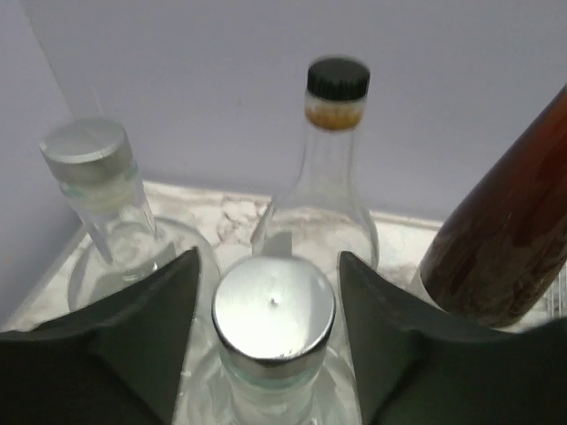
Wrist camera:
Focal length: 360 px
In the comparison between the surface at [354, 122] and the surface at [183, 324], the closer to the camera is the surface at [183, 324].
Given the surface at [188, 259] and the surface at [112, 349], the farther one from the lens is the surface at [188, 259].
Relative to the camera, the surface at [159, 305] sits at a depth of 0.102 m.
